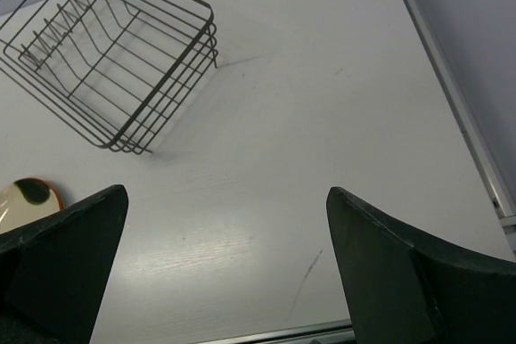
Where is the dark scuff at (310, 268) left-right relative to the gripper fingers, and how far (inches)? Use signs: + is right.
4

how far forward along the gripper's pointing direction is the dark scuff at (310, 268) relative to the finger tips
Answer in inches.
4

